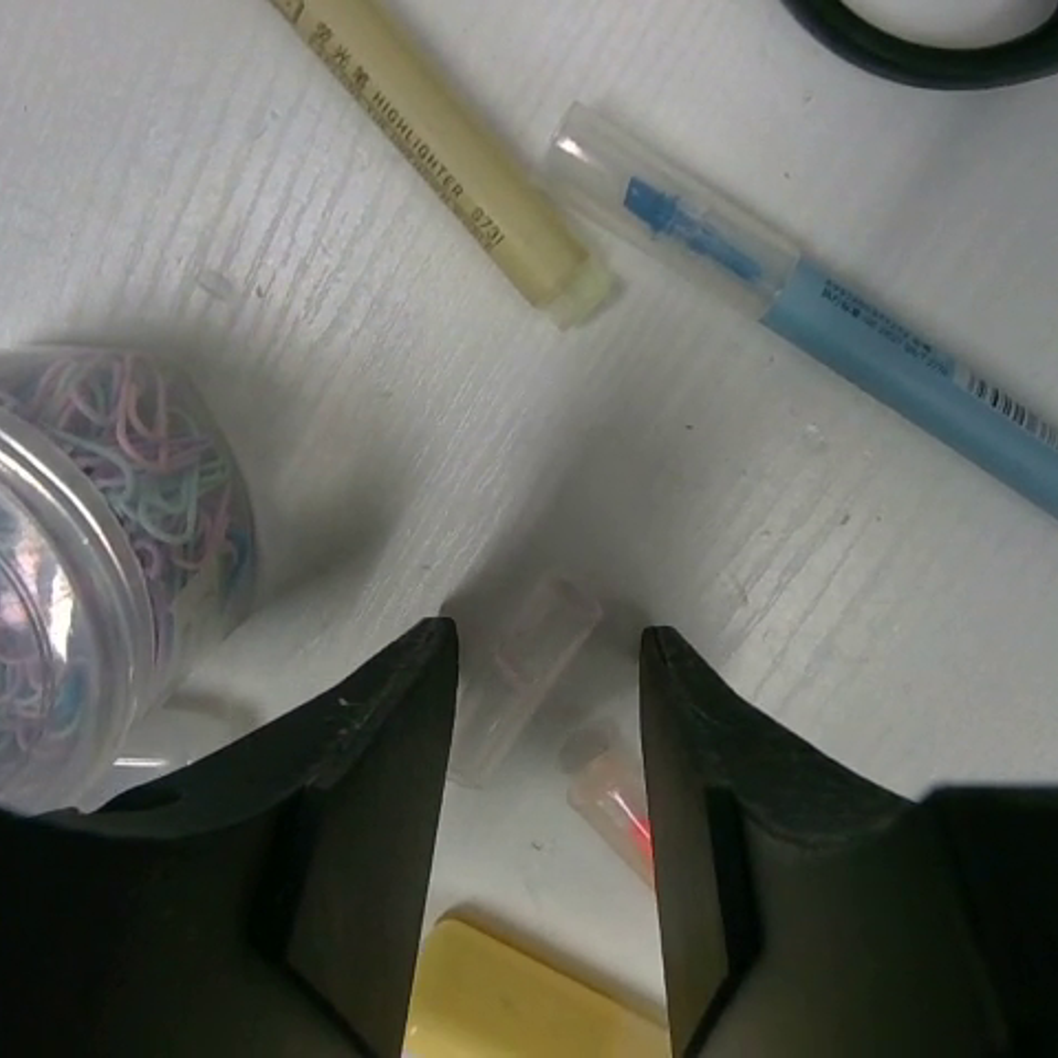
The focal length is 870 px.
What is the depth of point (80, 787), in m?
0.107
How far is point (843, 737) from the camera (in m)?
0.155
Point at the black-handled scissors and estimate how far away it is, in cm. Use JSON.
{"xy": [1008, 67], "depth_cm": 11.6}
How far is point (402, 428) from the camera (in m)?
0.138
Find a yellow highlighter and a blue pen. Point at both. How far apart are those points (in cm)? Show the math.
Yellow highlighter: at (448, 144), depth ≈ 11.7 cm
Blue pen: at (600, 170), depth ≈ 12.2 cm
Gap across the image ≈ 2.1 cm
Depth gap = 12.2 - 11.7 = 0.5 cm
Straight-line distance = sqrt(gap across the image^2 + depth gap^2) = sqrt(2.1^2 + 0.5^2) = 2.2 cm
